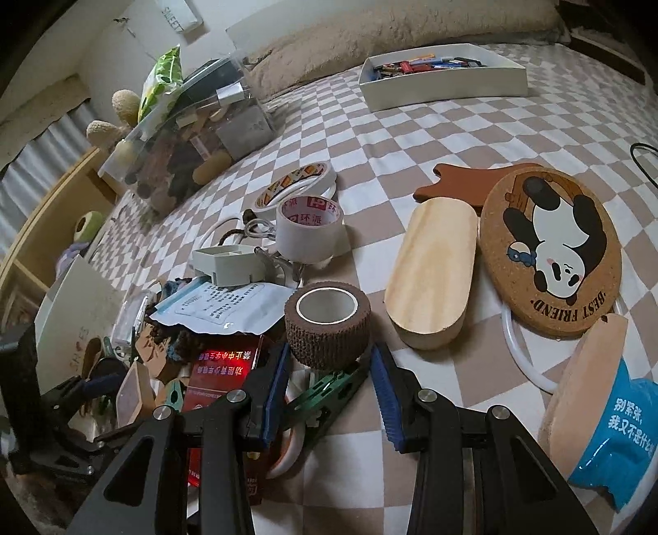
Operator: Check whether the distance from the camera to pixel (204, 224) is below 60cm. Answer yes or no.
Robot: yes
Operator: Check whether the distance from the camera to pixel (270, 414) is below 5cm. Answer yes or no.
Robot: no
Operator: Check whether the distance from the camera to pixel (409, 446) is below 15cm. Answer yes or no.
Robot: yes
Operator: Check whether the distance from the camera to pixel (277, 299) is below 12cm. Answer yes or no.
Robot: no
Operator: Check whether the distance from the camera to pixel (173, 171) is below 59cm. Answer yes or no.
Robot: yes
